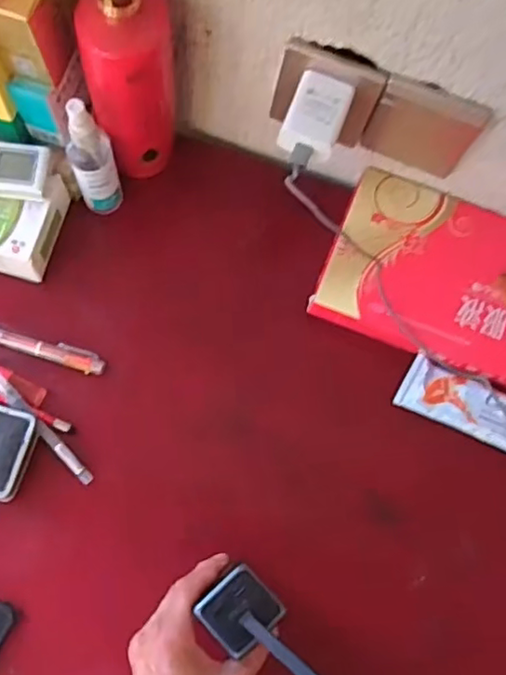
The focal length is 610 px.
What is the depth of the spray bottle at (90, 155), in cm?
54.9
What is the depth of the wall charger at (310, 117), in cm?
49.5
